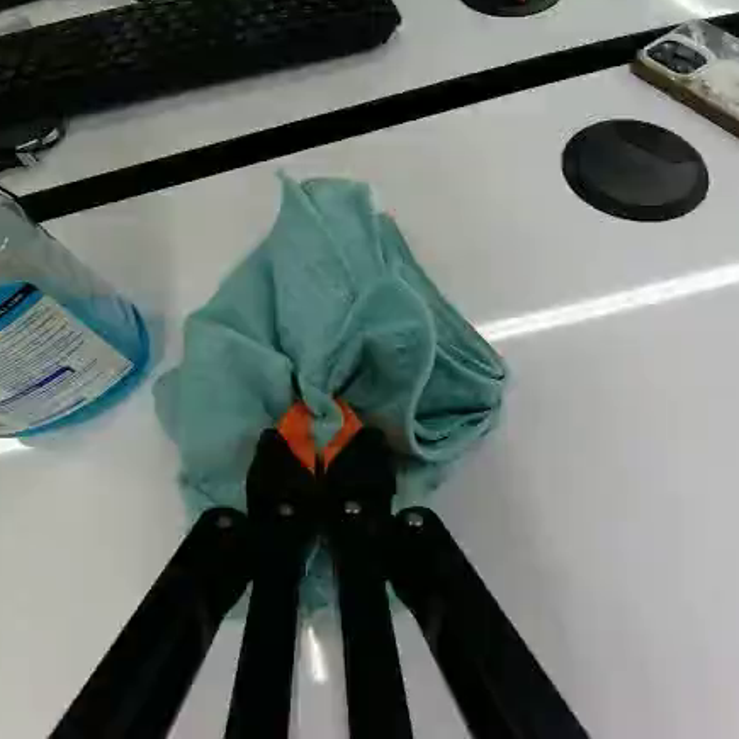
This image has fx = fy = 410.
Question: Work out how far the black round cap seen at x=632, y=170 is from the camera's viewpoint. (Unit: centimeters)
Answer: 26.7 cm

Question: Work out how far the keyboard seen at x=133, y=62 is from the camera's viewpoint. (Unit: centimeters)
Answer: 32.3 cm

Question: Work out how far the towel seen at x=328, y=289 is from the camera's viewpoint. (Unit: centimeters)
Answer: 15.8 cm

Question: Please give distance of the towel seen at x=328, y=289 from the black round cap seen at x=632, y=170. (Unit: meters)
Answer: 0.251 m

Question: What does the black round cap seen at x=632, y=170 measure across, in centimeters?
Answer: 9.1 cm

